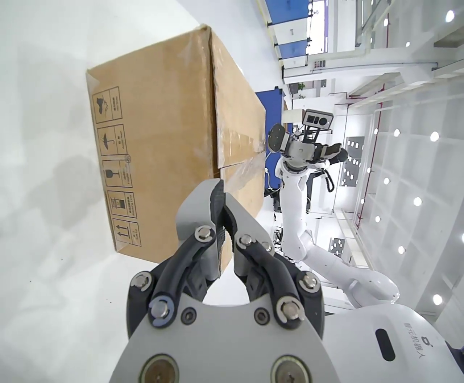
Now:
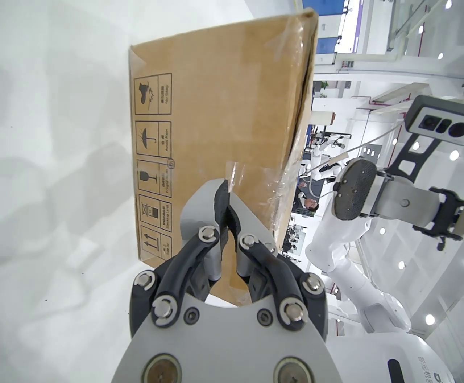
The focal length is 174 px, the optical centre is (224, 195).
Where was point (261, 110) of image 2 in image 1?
[183, 104]
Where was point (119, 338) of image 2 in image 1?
[103, 326]
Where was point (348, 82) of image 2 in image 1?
[324, 81]
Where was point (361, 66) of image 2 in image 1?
[333, 64]
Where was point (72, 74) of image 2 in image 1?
[40, 96]
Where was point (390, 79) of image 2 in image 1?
[363, 73]
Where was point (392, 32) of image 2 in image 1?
[358, 28]
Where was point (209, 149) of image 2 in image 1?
[153, 141]
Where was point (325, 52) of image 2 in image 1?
[297, 55]
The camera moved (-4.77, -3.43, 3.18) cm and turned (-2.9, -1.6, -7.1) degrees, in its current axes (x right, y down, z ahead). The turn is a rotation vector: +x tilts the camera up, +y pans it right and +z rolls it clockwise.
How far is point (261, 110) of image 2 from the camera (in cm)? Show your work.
Same point in image 1: (183, 104)
Lens distortion: small
Corrected for the turn = (183, 104) rotated by (2.9, 1.6, 7.1) degrees = (199, 89)
Disparity in x = 199 − 261 = -62 px
Pixels from centre = 199 − 224 = -25 px
Depth = (focal length × move right − pixels from centre × move ahead) / disparity = (174 × (-4.77) − (-25) × 3.18) / (-62) = (-829.98 − (-79.5)) / (-62) = -750.48 / (-62) = 12.1 cm
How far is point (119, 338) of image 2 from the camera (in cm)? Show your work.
Same point in image 1: (103, 326)
Lens distortion: too large to triangulate
Estimated depth ≈ 20.8 cm
